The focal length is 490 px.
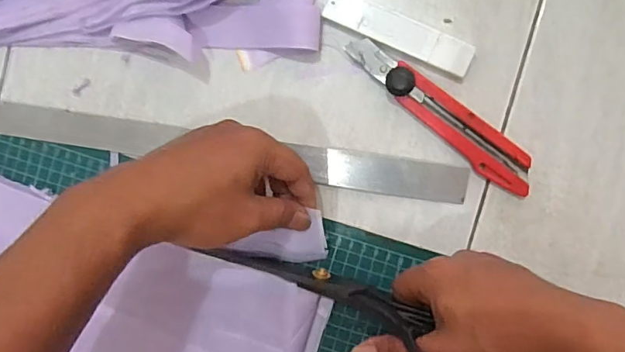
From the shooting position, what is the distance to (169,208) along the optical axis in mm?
273

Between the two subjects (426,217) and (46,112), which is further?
(46,112)

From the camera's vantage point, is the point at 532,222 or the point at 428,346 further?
the point at 532,222

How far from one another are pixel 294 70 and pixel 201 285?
18.2 centimetres

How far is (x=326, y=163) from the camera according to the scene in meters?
0.391

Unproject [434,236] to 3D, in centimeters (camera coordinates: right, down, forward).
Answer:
(9.7, 4.8, 38.3)

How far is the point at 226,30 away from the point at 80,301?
8.99 inches

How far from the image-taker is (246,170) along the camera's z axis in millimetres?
298

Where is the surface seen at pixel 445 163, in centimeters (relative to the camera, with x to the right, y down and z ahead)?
(10.4, -0.9, 37.9)

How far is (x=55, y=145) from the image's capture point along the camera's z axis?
0.422 metres

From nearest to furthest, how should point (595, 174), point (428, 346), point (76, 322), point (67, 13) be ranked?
1. point (76, 322)
2. point (428, 346)
3. point (595, 174)
4. point (67, 13)

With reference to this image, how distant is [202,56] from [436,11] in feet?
0.608

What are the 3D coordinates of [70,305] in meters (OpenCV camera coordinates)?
(-0.117, 0.063, 0.249)

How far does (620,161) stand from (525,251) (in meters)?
0.097

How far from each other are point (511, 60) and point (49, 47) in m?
0.369

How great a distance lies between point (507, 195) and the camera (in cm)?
37.1

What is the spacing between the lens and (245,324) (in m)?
0.383

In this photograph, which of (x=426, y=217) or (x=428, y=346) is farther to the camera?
(x=426, y=217)

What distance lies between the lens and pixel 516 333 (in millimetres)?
265

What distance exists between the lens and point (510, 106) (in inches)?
14.54

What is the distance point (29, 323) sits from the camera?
0.766 feet

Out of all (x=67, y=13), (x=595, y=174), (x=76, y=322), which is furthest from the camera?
(x=67, y=13)

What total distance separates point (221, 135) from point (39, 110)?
0.209 meters
